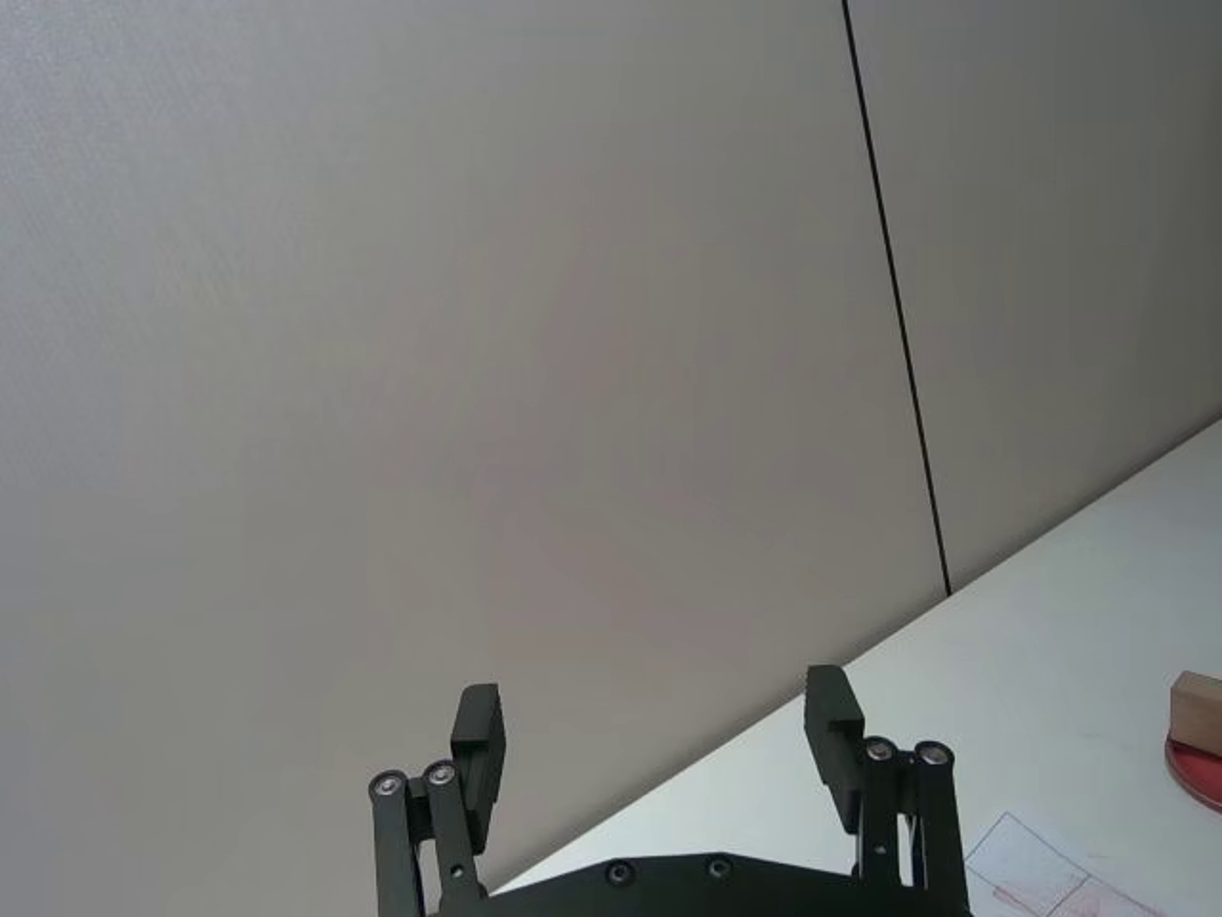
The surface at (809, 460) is 0.083 metres above the table.
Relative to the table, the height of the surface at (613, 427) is 0.148 metres.
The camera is 0.325 metres above the table.
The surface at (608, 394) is 0.166 metres above the table.
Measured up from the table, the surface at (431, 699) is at 0.049 metres.
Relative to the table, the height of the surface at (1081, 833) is 0.000 metres.
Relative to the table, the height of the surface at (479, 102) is 0.317 metres.
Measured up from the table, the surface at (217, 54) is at 0.351 metres.
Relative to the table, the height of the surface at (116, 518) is 0.188 metres.
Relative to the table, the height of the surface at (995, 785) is 0.000 metres.
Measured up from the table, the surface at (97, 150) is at 0.324 metres.
